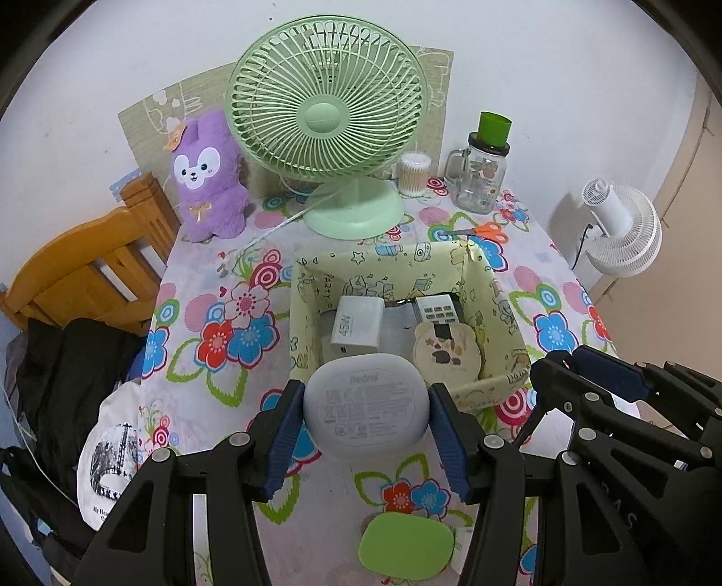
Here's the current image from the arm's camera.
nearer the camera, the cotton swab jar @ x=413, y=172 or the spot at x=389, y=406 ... the spot at x=389, y=406
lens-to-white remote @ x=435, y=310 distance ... 31.0 cm
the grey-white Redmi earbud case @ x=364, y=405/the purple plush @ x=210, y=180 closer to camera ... the grey-white Redmi earbud case
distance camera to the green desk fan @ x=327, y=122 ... 21.9 cm
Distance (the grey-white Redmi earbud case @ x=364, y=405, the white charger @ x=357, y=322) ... 16.1 cm
